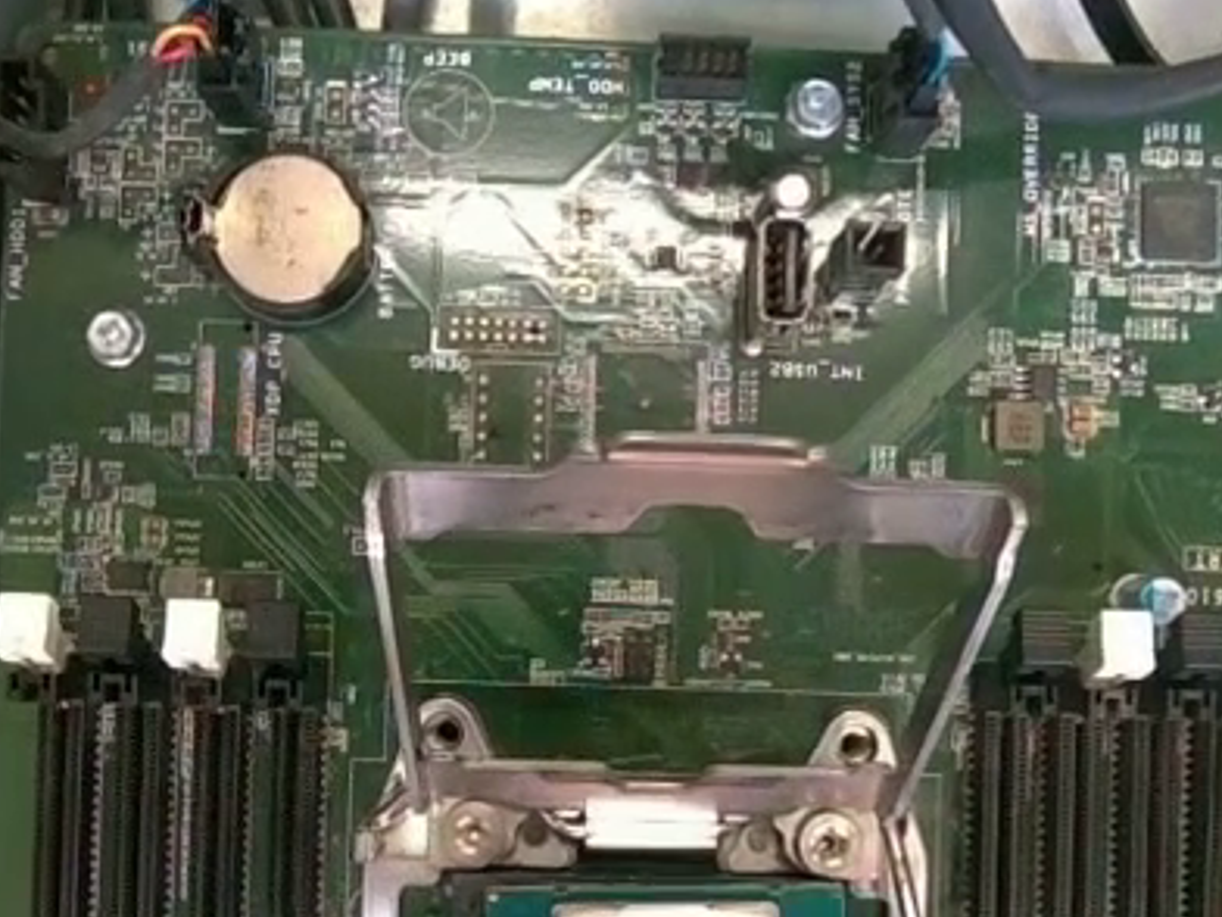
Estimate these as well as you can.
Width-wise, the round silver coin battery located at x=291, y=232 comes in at 2 cm.
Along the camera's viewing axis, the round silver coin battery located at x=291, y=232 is 16 cm out.
